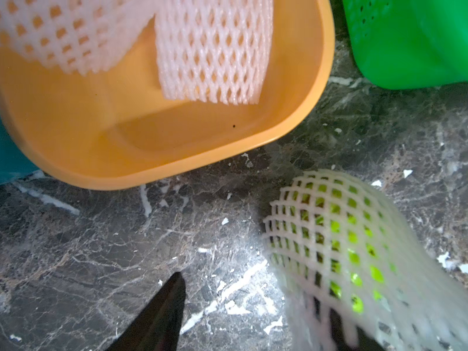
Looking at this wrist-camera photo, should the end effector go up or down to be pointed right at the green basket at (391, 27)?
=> up
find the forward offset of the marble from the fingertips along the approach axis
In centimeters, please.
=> 4.6 cm
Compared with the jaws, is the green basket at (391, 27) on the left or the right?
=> right
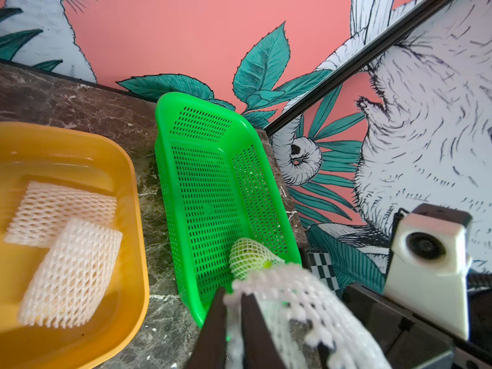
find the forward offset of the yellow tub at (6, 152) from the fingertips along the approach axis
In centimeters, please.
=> 16.9 cm
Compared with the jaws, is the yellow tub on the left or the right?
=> left
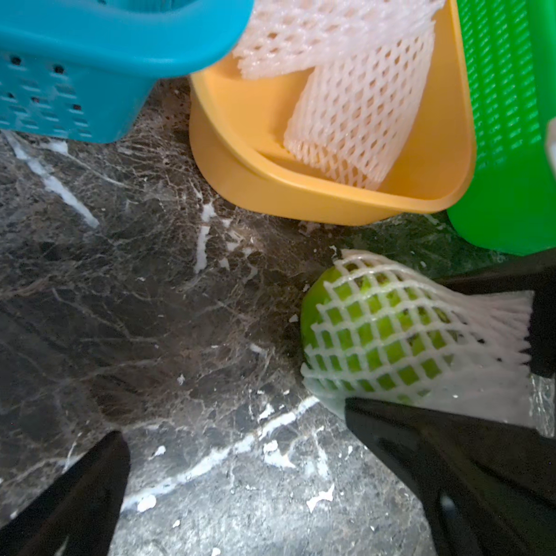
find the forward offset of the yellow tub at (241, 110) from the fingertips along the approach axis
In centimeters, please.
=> 15.4 cm
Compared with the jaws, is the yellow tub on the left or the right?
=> left
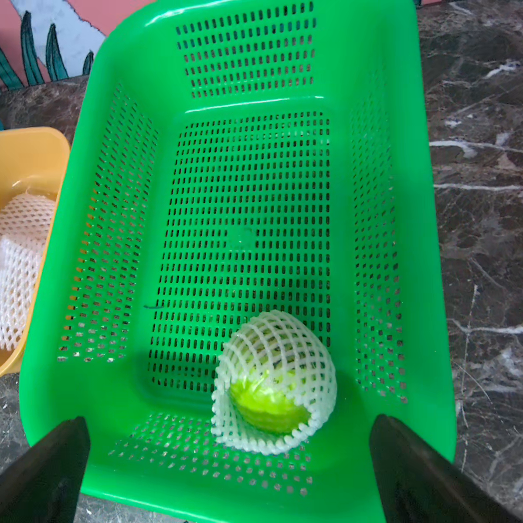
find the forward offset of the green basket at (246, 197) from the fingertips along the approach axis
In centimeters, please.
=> 24.3 cm
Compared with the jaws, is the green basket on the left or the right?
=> right
